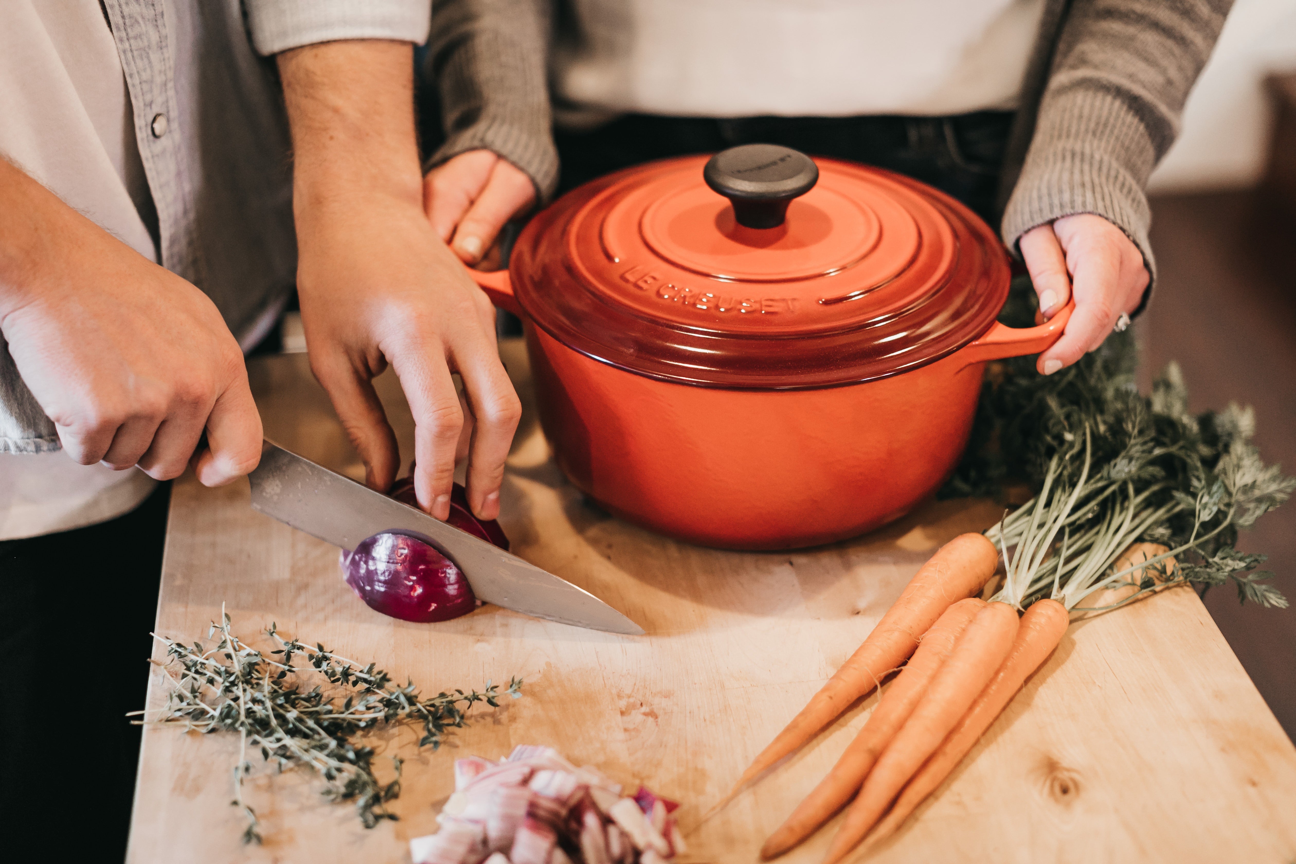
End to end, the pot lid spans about 237 millimeters.
